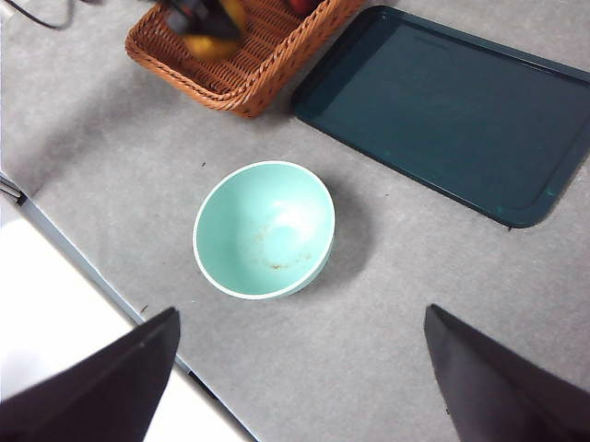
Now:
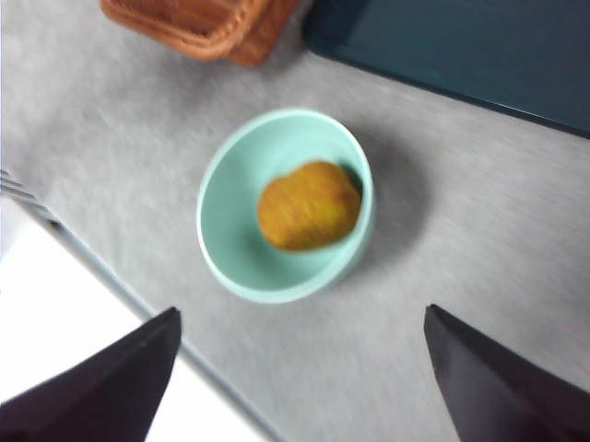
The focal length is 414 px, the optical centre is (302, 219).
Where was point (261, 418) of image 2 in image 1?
[218, 399]
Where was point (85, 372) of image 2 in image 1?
on the gripper
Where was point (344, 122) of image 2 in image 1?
[318, 175]
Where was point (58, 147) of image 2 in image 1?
[55, 153]
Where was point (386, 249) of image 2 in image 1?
[335, 273]
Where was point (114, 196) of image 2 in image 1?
[106, 203]
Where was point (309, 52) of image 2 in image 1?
[294, 117]
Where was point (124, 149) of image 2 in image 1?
[122, 165]
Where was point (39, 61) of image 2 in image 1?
[45, 73]
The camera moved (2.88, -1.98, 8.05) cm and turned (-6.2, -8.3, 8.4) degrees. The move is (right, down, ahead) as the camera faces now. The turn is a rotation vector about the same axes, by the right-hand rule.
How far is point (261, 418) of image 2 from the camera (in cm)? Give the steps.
Same point in image 1: (218, 399)
Lens distortion: small
With the camera's turn undone = (218, 399) rotated by (6.2, 8.3, -8.4) degrees = (303, 351)
Disparity in y = 351 - 418 = -67 px
Pixels from centre = 351 - 219 = 132 px
Depth = (focal length · move down - pixels from centre · move ahead) / disparity = (414 · (-1.98) - 132 · 8.05) / (-67) = (-819.72 - 1062.6) / (-67) = -1882.32 / (-67) = 28.1 cm
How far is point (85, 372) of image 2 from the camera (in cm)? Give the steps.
Same point in image 1: it moves with the camera, so can't triangulate
Estimated depth ≈ 8.5 cm
